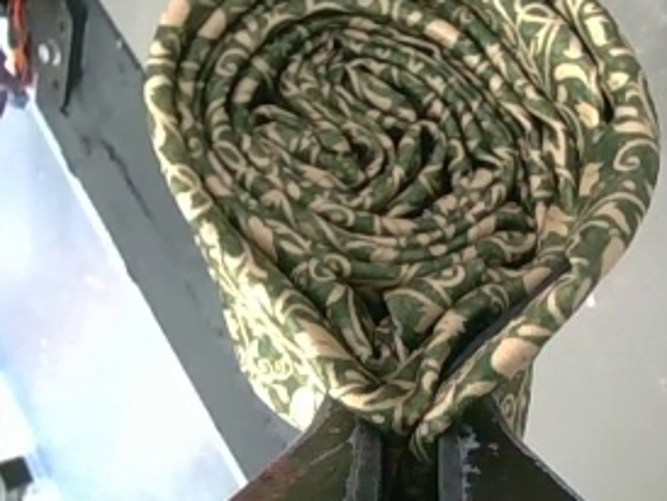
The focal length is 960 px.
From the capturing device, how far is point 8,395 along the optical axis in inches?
35.31

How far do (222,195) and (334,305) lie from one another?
21 mm

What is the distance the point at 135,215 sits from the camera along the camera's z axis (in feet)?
1.705

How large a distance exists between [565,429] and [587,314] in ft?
0.135

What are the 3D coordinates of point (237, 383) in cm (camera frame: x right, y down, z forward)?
(-4.5, 6.3, 46.5)

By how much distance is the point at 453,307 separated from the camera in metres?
0.116

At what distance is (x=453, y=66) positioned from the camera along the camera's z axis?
134mm

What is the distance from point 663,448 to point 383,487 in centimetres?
18.2

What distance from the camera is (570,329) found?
27.1cm

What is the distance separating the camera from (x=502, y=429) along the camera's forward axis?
0.358 ft

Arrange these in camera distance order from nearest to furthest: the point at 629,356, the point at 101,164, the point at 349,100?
the point at 349,100 < the point at 629,356 < the point at 101,164

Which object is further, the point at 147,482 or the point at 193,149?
the point at 147,482

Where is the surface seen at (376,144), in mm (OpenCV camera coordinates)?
(6, -15, 132)

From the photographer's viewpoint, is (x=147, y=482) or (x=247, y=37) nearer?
(x=247, y=37)

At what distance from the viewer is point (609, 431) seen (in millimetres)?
267

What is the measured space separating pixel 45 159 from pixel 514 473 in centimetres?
57.3

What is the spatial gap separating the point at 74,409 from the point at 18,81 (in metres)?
0.249

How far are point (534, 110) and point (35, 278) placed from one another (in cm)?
64.1

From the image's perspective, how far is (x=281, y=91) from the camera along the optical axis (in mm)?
137

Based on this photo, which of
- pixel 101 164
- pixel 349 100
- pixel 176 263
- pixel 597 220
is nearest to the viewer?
pixel 597 220

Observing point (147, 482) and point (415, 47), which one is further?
point (147, 482)

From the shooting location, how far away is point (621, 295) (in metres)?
0.251

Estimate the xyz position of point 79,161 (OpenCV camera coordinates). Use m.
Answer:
(-0.146, -0.052, 0.571)
